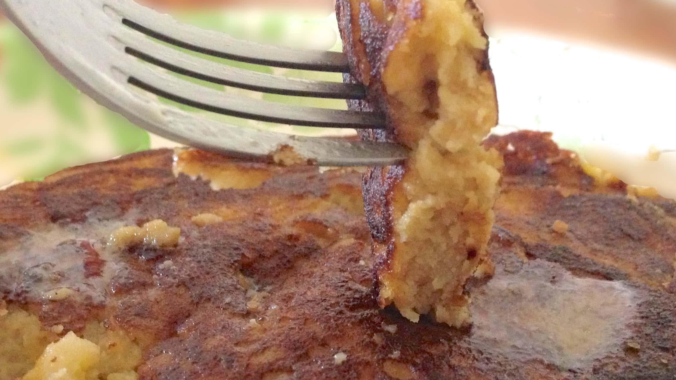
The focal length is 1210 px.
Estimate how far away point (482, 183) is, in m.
0.187
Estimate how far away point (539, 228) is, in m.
0.231
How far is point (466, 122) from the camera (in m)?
0.183
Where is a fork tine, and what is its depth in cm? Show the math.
Pixel: (243, 103)
Edge pixels: (117, 66), (381, 126)
Span in pixels = √((381 - 117)² + (126 - 66)²) = 271 px
Real span ≈ 4.2 cm
Depth = focal length × real span / span in pixels = 1210 × 4.2 / 271 = 18.8 cm
